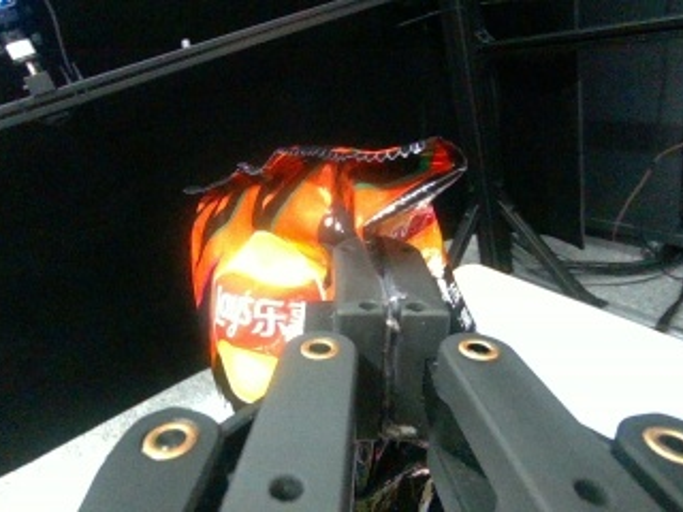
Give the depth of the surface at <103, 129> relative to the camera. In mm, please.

992 millimeters

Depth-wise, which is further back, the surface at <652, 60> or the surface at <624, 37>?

the surface at <652, 60>

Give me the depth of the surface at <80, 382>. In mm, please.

1148 millimeters

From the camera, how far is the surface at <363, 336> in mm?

82 millimeters

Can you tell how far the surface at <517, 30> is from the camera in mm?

1276 millimeters

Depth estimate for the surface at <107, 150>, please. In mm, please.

1011 millimeters

